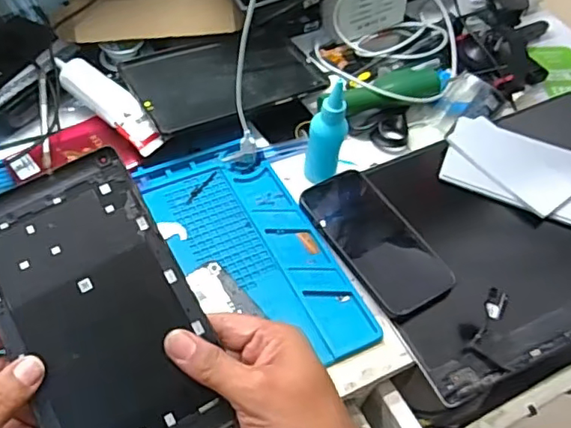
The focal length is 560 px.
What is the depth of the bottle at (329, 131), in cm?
53.7
